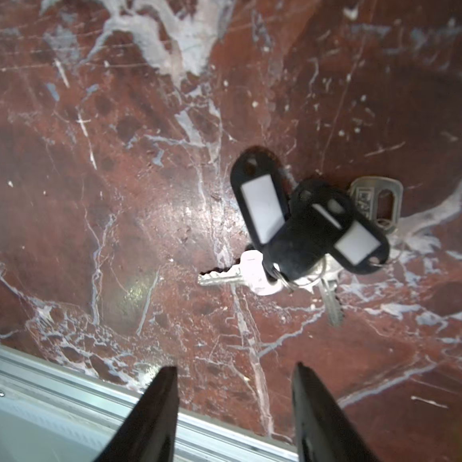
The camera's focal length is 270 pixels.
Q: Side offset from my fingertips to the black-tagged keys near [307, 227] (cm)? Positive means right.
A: 3.2
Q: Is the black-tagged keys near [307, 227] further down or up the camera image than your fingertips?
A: up
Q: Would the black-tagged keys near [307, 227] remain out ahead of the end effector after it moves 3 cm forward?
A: yes
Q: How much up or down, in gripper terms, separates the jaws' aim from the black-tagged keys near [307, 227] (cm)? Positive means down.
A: -3.2
